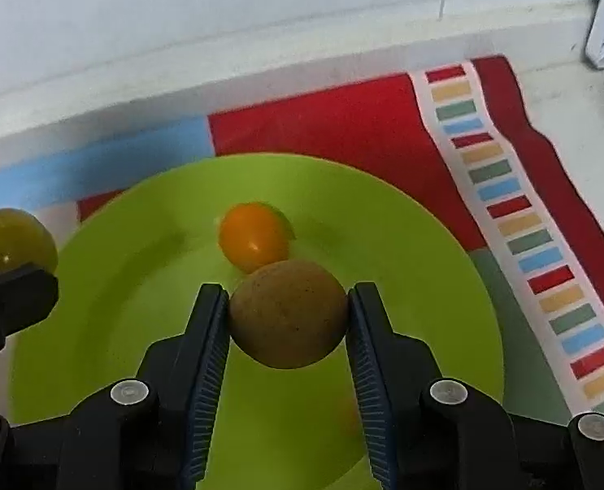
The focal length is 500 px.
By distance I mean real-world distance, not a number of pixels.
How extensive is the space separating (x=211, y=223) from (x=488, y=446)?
20.5 centimetres

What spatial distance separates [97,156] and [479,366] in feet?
0.784

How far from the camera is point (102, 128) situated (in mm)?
278

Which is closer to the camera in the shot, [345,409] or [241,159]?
[345,409]

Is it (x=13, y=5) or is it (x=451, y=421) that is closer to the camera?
(x=451, y=421)

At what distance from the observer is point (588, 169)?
0.272 metres

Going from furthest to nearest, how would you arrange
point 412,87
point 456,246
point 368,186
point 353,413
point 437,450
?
point 412,87 > point 368,186 > point 456,246 > point 353,413 > point 437,450

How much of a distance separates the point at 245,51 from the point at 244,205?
0.331ft

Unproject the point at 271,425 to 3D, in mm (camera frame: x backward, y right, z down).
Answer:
(-204, -13, 77)

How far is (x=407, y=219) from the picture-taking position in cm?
24.0

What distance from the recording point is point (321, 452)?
19.5cm

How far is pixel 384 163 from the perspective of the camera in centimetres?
27.8

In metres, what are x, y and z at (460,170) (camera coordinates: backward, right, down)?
(-0.274, 0.091, -0.041)

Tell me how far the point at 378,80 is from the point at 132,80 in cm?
14.9

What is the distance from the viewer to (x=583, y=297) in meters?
0.227

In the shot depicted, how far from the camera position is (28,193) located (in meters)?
0.277

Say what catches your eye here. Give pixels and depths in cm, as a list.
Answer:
- round brown fruit (286, 314): 11.1 cm
- colourful striped mat (514, 205): 26.1 cm
- plate (97, 329): 22.7 cm

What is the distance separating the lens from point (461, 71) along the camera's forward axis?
0.956ft
